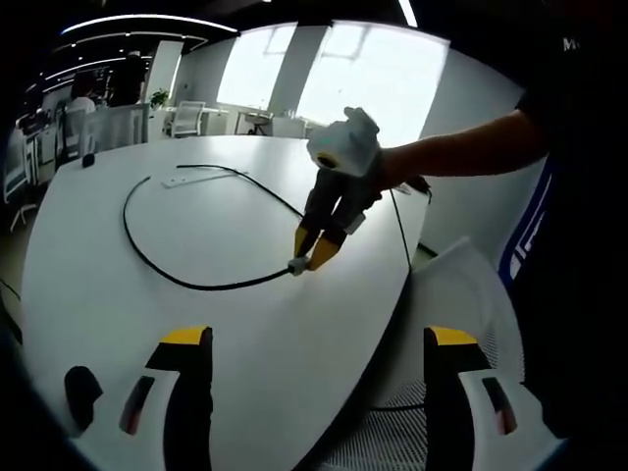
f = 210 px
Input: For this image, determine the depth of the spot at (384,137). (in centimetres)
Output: Somewhere near 236.6 centimetres.
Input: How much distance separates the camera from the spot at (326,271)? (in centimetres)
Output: Roughly 36.8 centimetres.
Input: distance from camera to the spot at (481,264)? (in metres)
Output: That's 0.273 metres.
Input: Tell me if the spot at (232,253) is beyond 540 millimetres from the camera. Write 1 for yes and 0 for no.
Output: 0
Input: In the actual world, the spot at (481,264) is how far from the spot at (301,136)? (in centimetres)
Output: It's about 182.3 centimetres.
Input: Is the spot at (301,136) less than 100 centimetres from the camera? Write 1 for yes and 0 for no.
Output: 0
